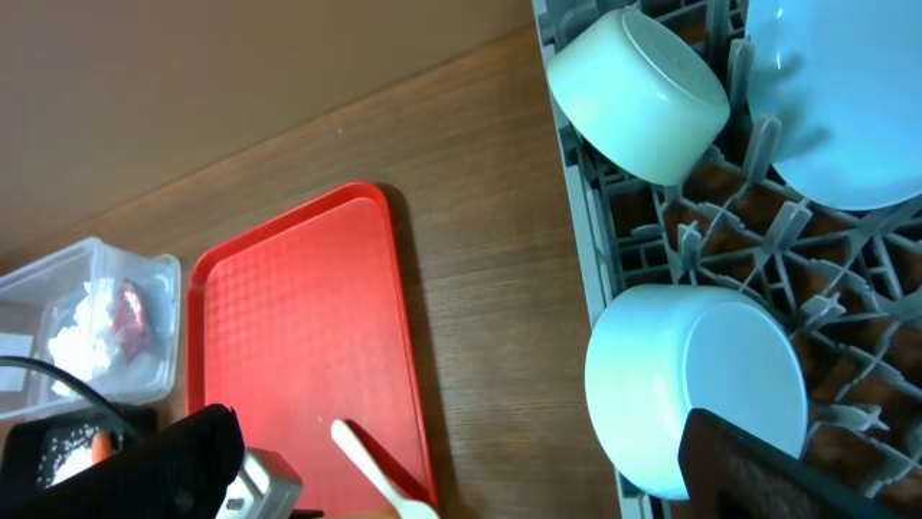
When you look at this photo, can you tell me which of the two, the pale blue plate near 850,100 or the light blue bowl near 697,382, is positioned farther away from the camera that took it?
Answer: The pale blue plate
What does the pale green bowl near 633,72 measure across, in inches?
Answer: About 4.1 inches
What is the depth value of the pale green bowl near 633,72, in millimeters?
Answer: About 255 millimeters
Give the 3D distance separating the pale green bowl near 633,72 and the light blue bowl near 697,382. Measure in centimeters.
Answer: About 16.5 centimeters
